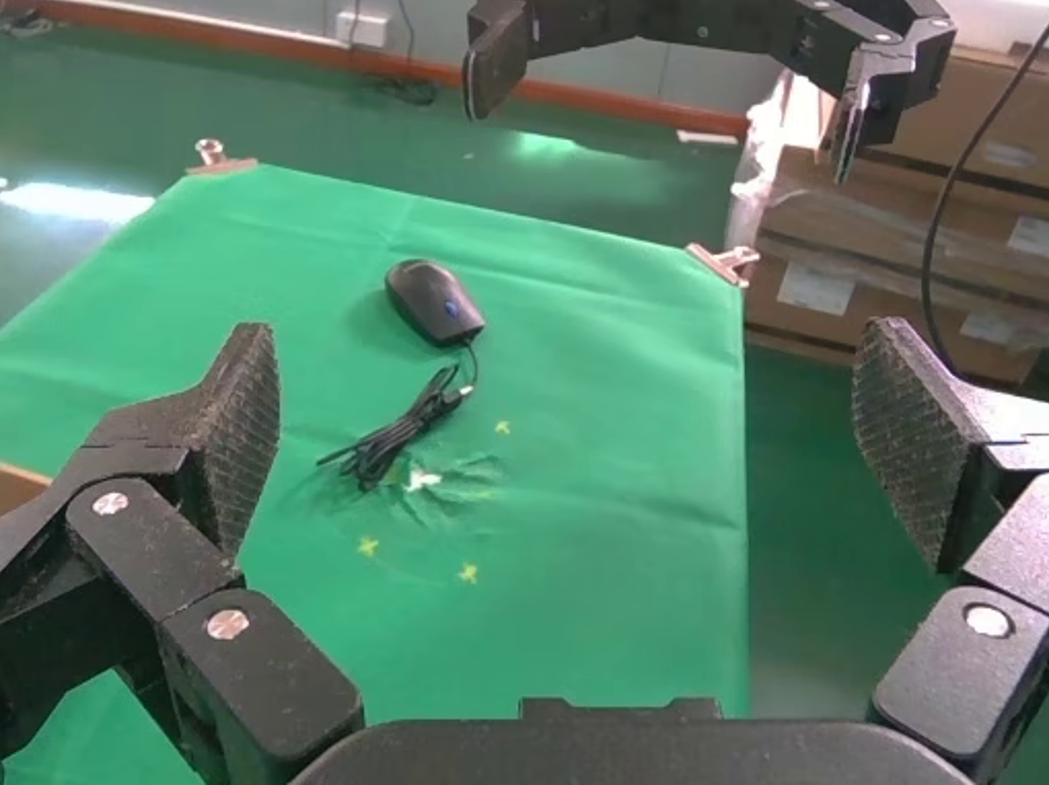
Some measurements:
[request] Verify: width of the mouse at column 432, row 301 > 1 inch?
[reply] Yep.
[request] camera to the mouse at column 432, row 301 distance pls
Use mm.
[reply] 774 millimeters.
